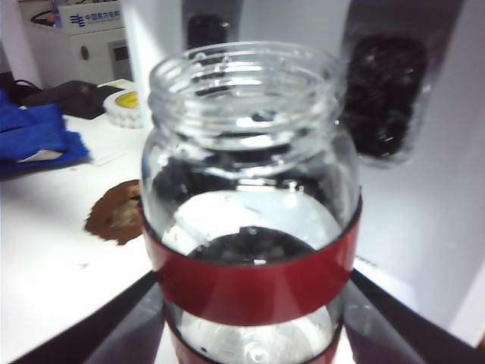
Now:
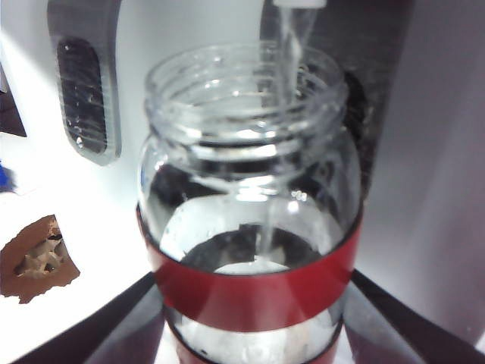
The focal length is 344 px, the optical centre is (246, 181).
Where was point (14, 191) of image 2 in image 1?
[90, 163]
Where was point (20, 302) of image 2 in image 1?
[118, 243]
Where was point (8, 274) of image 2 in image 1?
[102, 225]
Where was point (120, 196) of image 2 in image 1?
hidden
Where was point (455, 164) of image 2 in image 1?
out of view
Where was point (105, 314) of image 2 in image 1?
on the gripper
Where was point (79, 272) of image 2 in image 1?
hidden
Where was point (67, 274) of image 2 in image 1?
hidden
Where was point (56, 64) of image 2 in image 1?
[181, 38]
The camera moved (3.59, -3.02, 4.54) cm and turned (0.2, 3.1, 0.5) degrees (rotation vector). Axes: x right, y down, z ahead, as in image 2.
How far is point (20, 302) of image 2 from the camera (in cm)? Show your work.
Same point in image 1: (118, 243)
Lens distortion: small
Corrected for the turn = (118, 243) rotated by (-0.2, -3.1, -0.5) degrees = (97, 247)
Parallax in x = 97 - 20 = 77 px
Pixels from centre = 97 - 246 = -149 px
Depth = (focal length * move right - pixels from centre * move ahead) / parallax = (344 * 3.59 - (-149) * 4.54) / 77 = (1234.96 - (-676.46)) / 77 = 1911.42 / 77 = 24.8 cm
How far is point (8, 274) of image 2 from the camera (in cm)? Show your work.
Same point in image 1: (102, 225)
Lens distortion: small
Corrected for the turn = (102, 225) rotated by (-0.2, -3.1, -0.5) degrees = (80, 229)
Parallax in x = 80 - 8 = 72 px
Pixels from centre = 80 - 246 = -166 px
Depth = (focal length * move right - pixels from centre * move ahead) / parallax = (344 * 3.59 - (-166) * 4.54) / 72 = (1234.96 - (-753.64)) / 72 = 1988.6 / 72 = 27.6 cm
